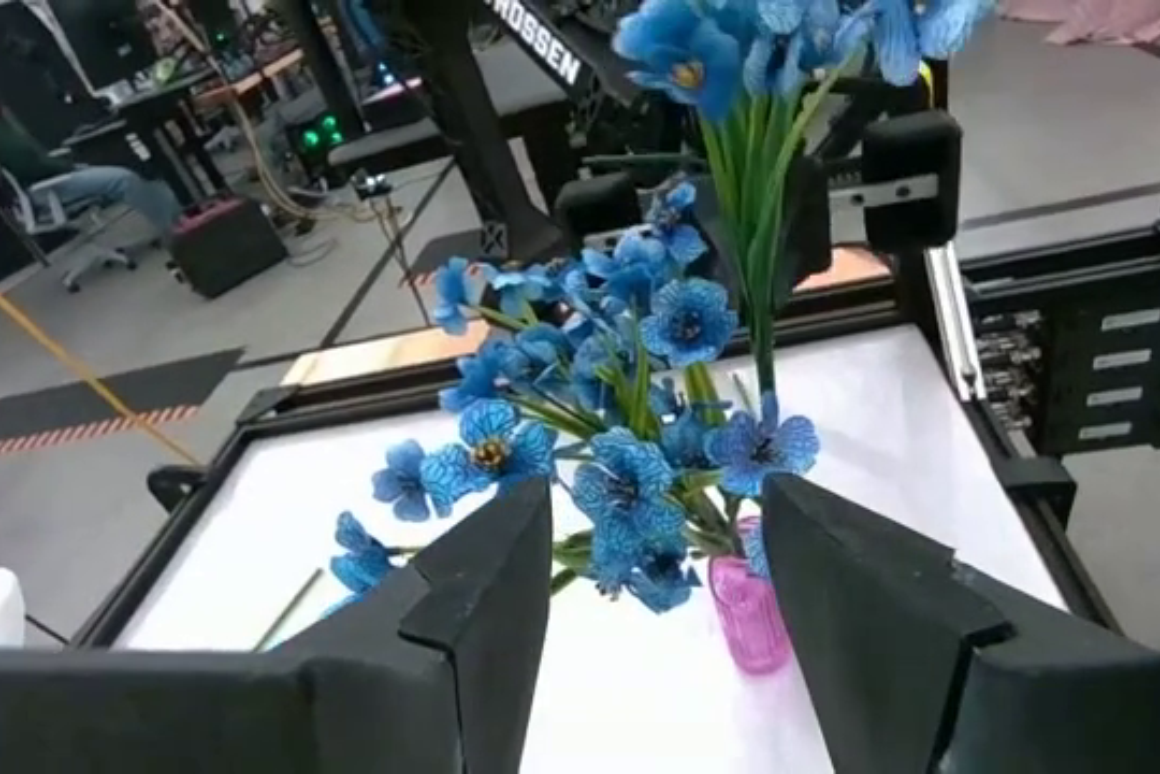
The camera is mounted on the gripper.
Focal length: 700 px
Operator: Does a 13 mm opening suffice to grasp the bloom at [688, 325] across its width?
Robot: nope
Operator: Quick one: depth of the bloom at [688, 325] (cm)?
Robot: approximately 23.7 cm
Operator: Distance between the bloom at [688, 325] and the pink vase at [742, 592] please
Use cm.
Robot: approximately 21.0 cm
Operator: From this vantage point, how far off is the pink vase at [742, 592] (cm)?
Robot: approximately 39.0 cm
